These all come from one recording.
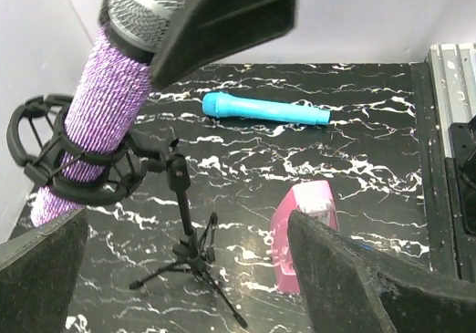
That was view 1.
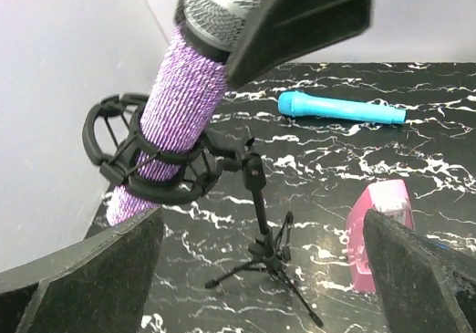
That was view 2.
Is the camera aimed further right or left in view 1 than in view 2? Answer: right
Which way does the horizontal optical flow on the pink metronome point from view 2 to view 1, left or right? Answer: left
